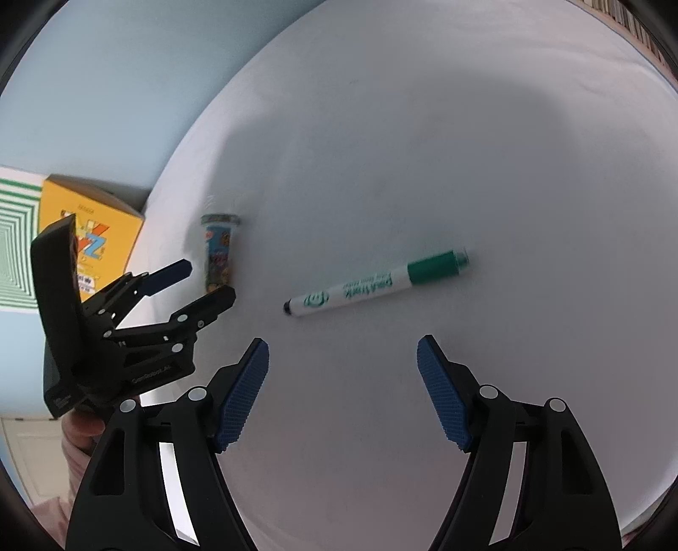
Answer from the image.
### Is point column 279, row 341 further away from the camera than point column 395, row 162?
yes

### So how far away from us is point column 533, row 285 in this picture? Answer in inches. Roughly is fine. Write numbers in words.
four inches

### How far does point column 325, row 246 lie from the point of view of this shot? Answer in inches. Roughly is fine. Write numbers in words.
seven inches

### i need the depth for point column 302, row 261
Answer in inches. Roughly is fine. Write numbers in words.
seven inches

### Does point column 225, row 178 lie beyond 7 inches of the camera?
yes

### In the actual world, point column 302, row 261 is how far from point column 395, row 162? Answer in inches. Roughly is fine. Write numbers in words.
four inches

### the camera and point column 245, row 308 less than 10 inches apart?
yes

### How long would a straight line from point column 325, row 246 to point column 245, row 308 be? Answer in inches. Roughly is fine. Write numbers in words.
four inches

